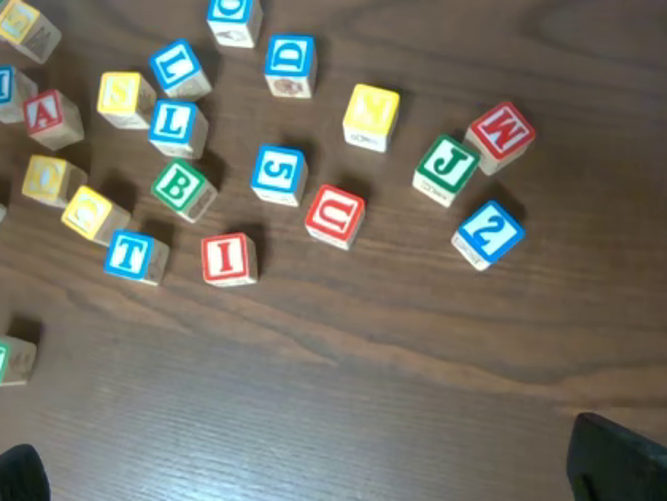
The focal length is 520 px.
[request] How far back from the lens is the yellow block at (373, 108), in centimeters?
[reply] Close to 33.4cm.
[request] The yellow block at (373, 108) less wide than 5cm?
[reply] Yes.
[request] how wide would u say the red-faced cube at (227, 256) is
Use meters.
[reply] Around 0.035m across.
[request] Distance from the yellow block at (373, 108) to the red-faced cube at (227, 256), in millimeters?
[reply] Somewhere around 135mm.
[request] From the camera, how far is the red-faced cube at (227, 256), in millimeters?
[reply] Approximately 337mm.
